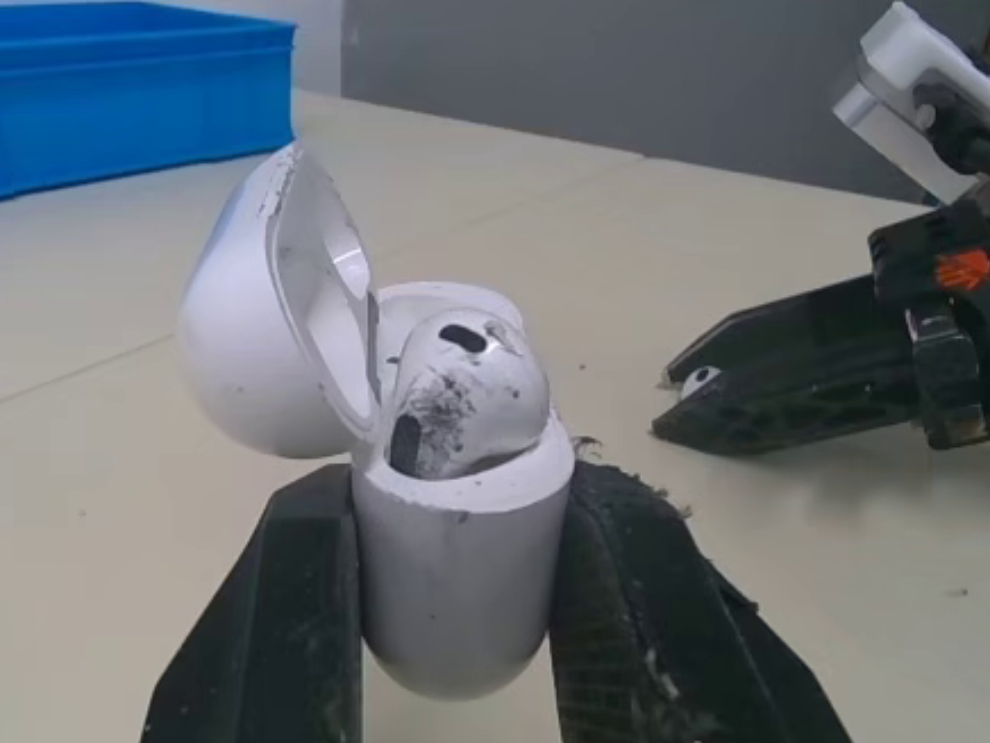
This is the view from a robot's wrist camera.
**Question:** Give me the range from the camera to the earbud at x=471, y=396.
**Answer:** 0.08 meters

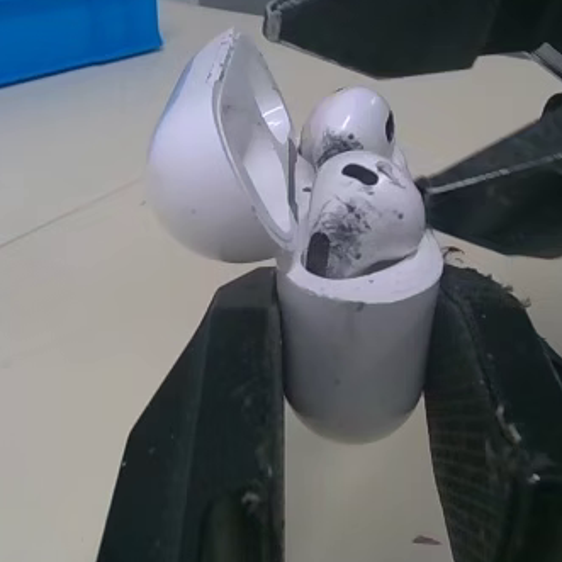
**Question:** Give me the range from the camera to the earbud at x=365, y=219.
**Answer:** 0.08 meters

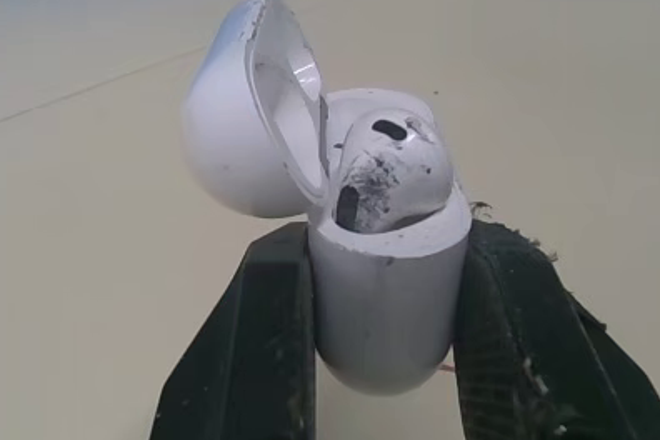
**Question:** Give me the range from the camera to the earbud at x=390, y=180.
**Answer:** 0.08 meters

